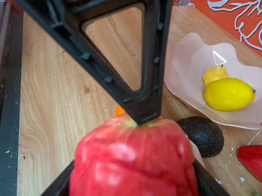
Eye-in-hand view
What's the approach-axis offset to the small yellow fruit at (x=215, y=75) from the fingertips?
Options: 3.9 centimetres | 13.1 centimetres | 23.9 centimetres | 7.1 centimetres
23.9 centimetres
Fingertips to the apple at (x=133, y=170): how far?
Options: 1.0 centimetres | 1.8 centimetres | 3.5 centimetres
3.5 centimetres
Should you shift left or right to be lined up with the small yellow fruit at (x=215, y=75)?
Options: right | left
right
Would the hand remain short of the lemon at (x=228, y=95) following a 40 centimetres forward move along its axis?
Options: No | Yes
No
